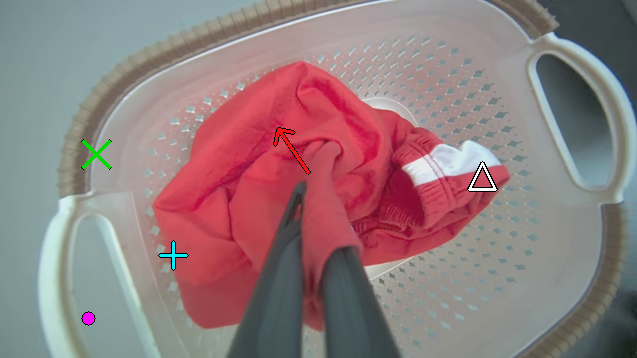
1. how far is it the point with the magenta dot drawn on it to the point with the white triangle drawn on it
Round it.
Roughly 40cm
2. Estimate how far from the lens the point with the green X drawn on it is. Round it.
Roughly 12cm
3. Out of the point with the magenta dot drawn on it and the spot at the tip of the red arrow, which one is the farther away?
The point with the magenta dot drawn on it
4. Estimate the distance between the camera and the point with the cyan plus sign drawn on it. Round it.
Roughly 15cm
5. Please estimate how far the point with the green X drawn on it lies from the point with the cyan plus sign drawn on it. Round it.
Roughly 7cm
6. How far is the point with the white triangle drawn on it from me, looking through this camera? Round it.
Roughly 15cm
